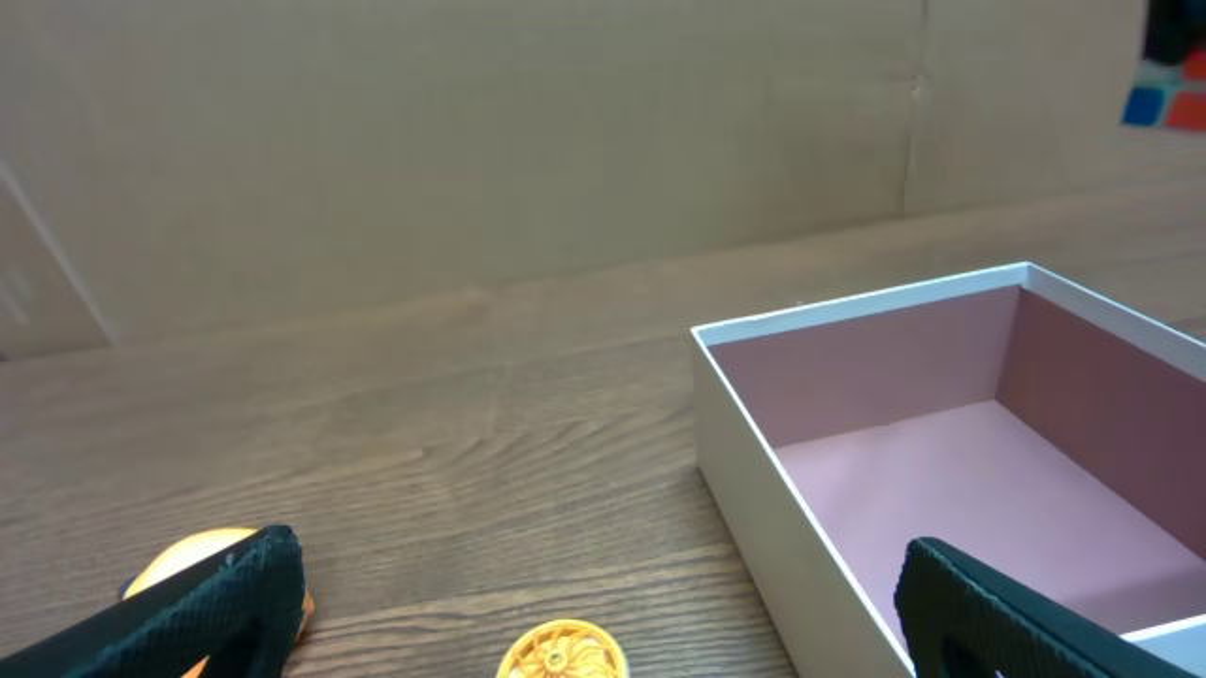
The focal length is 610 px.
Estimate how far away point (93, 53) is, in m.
0.473
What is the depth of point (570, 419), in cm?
40.7
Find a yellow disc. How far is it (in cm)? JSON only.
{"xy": [568, 648], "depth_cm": 23.9}
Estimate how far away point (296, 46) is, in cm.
48.7
